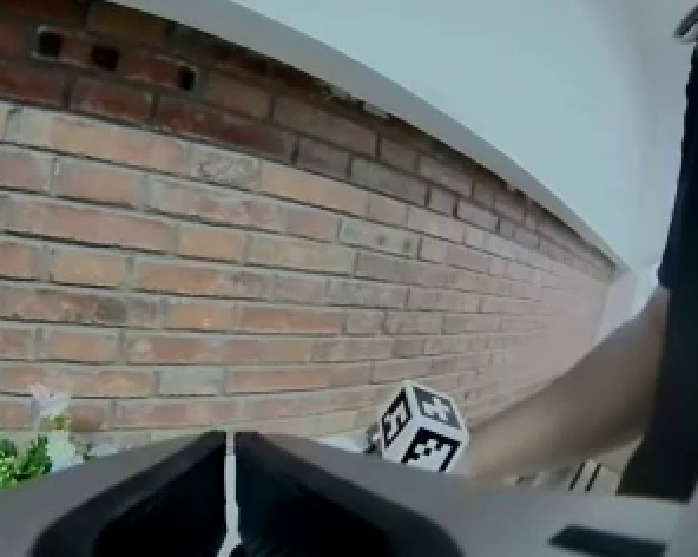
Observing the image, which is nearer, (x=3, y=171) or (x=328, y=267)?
(x=3, y=171)

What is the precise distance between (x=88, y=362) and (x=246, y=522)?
0.461 m

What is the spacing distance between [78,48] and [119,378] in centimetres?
48.3

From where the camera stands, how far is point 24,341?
34.0 cm

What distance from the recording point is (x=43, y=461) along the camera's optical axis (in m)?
0.271

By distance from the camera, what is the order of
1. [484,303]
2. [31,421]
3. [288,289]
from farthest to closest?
[484,303]
[288,289]
[31,421]

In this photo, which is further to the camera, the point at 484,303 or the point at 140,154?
the point at 484,303

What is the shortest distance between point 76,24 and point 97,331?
43.3cm

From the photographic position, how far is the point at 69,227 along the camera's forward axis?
1.176 ft

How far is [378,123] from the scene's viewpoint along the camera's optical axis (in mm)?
687

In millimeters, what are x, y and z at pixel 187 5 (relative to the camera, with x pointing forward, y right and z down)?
(318, -162, -321)

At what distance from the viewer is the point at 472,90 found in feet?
2.108

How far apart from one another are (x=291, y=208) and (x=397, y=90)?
0.252 meters

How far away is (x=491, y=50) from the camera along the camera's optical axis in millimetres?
673

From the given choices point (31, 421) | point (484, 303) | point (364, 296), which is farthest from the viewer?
point (484, 303)

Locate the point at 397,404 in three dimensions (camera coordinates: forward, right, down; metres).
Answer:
(0.389, 0.055, 0.134)

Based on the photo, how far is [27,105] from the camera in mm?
286

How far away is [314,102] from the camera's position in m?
0.578

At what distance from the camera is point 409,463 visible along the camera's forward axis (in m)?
0.347

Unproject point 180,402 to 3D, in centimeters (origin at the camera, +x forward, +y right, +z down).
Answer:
(52.6, -26.5, 21.2)

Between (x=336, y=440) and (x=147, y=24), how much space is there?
87.8 cm

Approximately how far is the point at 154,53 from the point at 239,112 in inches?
6.04
